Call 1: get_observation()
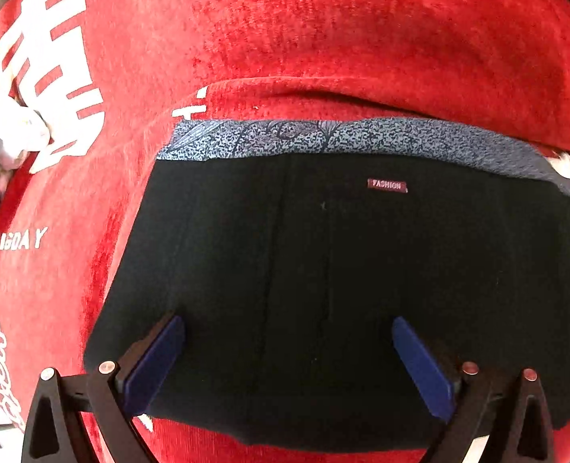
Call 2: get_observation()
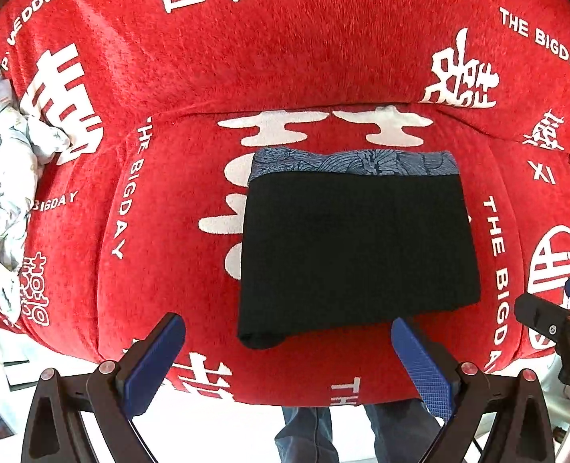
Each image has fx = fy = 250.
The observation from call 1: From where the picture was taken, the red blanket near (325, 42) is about 15.7 cm away.
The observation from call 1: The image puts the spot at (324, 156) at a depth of 13.2 cm.
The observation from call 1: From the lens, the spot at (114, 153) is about 22.7 cm away.
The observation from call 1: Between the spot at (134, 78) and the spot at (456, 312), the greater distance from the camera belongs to the spot at (134, 78).
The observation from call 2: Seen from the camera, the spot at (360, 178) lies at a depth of 26.1 cm.
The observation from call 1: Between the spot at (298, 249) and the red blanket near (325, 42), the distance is 17.0 cm.
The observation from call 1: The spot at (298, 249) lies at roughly 11.6 cm from the camera.
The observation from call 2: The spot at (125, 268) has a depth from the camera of 33.6 cm.
